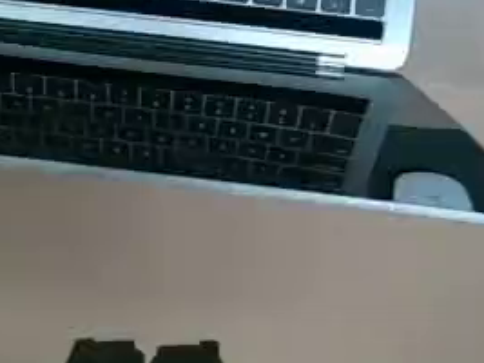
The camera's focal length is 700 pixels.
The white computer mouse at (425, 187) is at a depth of 22.0 cm.
